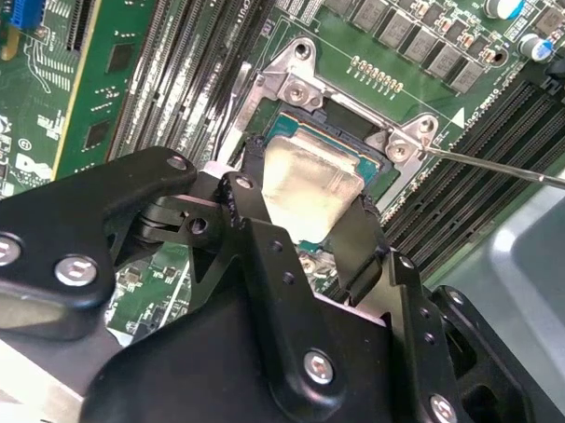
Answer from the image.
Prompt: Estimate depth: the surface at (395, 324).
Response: 9.0 centimetres

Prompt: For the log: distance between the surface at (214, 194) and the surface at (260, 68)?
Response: 5.2 centimetres

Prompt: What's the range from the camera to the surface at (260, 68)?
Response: 13.2 centimetres

